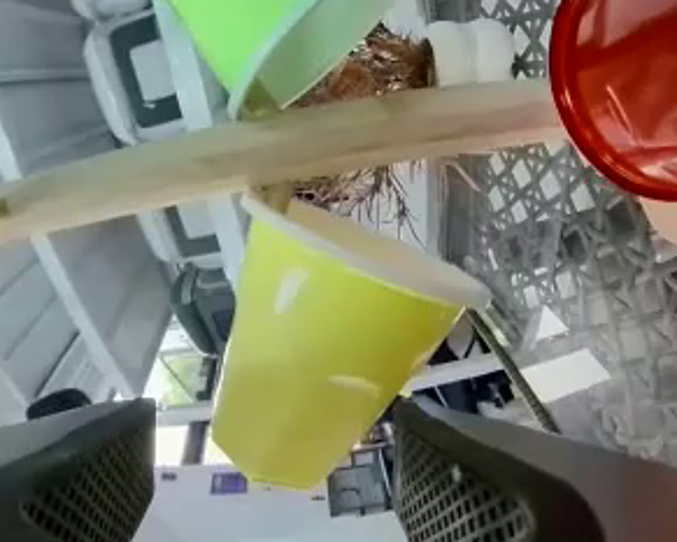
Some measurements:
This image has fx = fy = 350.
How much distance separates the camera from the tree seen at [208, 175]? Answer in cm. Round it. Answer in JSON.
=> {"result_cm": 9}
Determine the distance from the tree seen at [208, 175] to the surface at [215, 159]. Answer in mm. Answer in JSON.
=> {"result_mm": 5}
